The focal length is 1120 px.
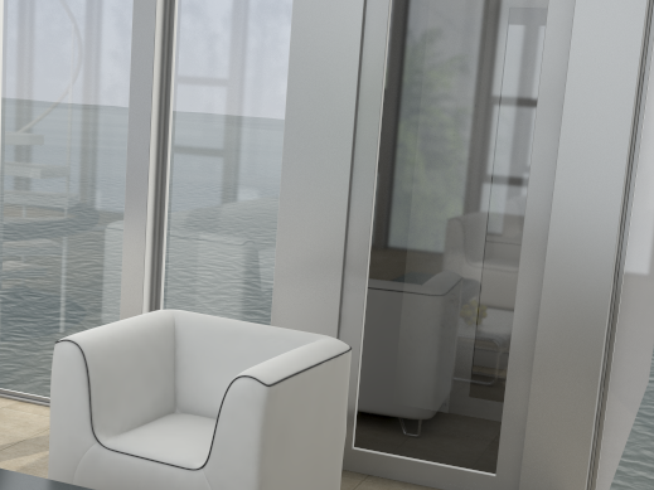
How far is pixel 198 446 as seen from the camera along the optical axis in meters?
3.63

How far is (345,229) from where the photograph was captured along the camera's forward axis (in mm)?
4546

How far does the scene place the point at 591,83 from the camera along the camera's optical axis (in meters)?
4.17

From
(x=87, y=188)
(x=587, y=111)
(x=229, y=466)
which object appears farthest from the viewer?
(x=87, y=188)

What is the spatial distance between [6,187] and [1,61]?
0.58m

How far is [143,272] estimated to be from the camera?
16.0 ft

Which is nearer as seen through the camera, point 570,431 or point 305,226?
point 570,431

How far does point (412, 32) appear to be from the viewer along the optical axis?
14.4ft

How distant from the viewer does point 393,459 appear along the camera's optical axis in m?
4.60

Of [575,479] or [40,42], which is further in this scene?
[40,42]

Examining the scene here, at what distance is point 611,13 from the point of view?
4125 mm

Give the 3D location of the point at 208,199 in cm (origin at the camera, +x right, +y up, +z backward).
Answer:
(-52, 20, -487)

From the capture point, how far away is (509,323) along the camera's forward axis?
4.39 m

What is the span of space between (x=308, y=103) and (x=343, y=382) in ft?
4.11

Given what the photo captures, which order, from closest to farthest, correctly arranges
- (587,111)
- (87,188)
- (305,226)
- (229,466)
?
1. (229,466)
2. (587,111)
3. (305,226)
4. (87,188)

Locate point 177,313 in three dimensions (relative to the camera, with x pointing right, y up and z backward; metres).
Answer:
(-0.56, -0.26, -4.16)

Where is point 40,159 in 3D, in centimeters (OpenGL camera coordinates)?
(-132, 40, -514)

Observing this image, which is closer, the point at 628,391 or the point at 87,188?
the point at 628,391

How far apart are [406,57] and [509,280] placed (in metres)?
0.96

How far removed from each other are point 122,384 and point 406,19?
180 cm

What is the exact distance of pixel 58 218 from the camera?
16.9 feet

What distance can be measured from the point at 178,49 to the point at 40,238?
1122mm

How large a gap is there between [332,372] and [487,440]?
3.29ft
